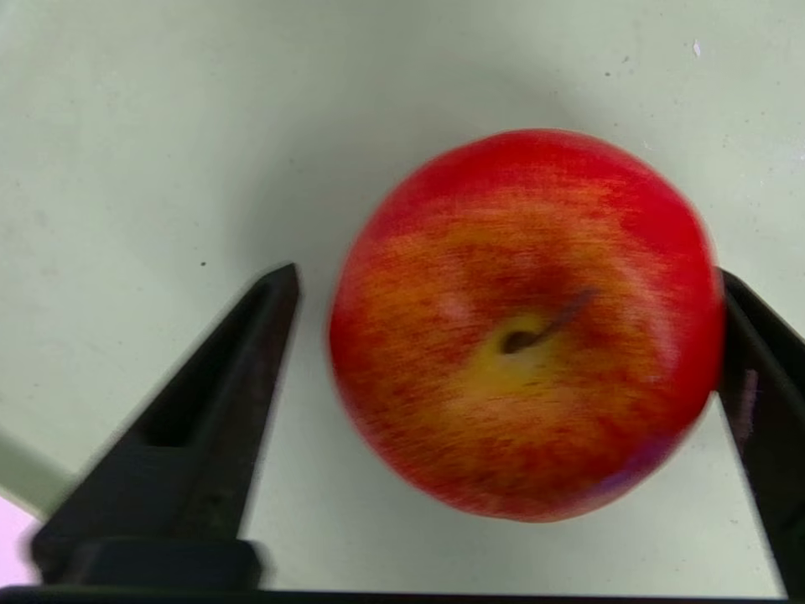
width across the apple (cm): 6.7
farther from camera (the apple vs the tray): tray
